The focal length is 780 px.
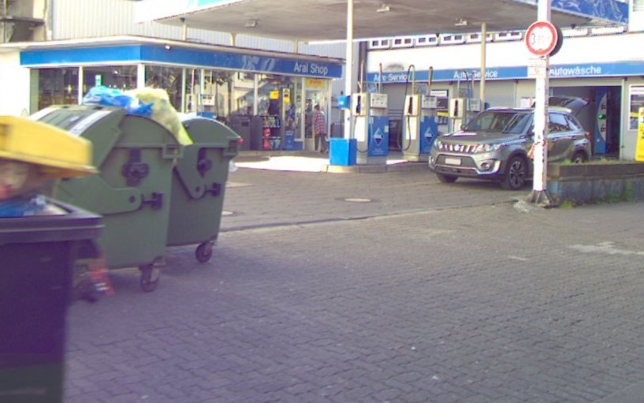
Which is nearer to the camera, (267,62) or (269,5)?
(269,5)

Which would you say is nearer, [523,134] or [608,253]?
[608,253]

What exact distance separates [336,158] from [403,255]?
1014 cm

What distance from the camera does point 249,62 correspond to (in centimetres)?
2524

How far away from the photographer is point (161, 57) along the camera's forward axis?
22.7 meters

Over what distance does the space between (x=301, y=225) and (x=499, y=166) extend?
21.8 feet

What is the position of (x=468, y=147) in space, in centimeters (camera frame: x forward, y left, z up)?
(1575, -284, 102)

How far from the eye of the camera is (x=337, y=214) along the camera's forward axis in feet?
35.9

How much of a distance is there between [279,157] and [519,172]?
8.49 metres

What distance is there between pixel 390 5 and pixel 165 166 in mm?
13750

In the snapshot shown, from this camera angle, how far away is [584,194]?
15011mm

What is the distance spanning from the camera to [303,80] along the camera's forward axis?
27524mm

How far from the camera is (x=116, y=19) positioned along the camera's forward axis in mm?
29799

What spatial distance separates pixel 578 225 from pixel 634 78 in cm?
2353

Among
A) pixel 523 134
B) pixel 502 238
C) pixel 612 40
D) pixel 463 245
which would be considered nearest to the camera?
pixel 463 245

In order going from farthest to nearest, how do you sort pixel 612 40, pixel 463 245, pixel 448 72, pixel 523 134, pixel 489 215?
pixel 448 72 > pixel 612 40 > pixel 523 134 > pixel 489 215 > pixel 463 245

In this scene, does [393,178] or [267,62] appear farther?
[267,62]

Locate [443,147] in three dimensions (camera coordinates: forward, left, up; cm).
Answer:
(1614, -241, 105)

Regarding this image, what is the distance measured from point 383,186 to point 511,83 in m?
23.2

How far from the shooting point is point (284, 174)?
55.7 feet

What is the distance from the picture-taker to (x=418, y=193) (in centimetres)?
1405

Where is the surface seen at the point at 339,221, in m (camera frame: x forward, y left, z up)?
(10.60, -0.22, -0.24)

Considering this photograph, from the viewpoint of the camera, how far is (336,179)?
53.1 ft
